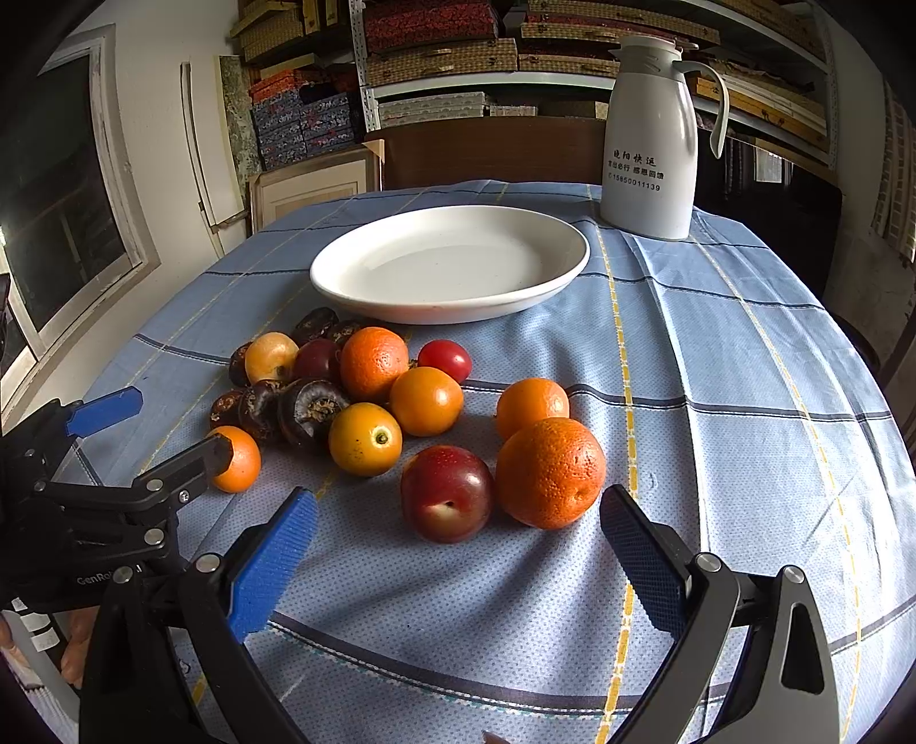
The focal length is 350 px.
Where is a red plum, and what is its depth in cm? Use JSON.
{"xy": [448, 494], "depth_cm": 12.9}
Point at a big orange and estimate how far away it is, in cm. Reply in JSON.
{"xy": [550, 473], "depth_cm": 12.5}
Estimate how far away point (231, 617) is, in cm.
5.1
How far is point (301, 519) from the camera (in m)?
0.096
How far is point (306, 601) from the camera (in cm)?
12.4
